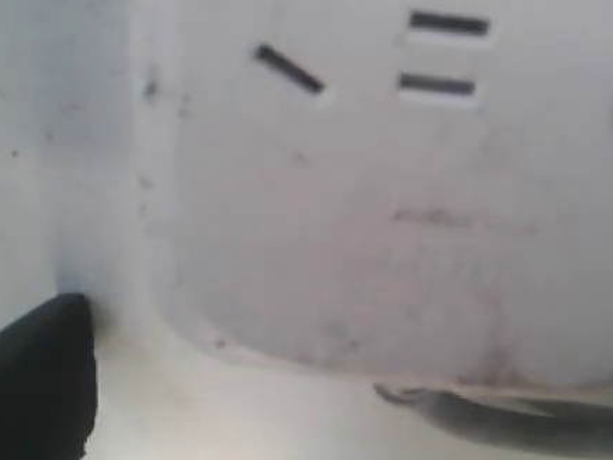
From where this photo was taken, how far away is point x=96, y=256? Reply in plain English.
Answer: The estimated depth of point x=96, y=256 from the camera is 0.123 meters.
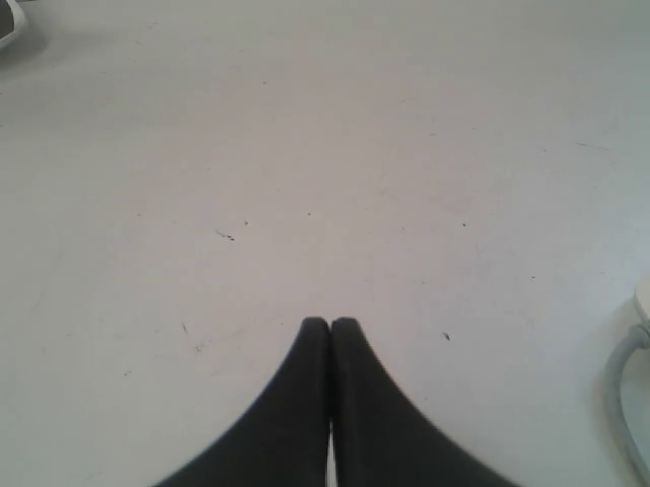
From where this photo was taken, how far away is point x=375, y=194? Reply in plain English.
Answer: The estimated depth of point x=375, y=194 from the camera is 0.330 meters.
